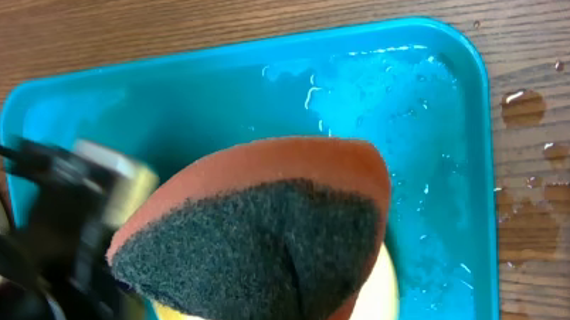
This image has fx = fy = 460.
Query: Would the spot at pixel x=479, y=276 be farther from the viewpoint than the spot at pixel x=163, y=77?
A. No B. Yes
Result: A
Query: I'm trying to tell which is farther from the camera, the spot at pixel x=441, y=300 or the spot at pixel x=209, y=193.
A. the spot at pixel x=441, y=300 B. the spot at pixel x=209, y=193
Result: A
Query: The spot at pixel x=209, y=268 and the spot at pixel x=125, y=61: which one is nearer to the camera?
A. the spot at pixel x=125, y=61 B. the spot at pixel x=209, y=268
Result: B
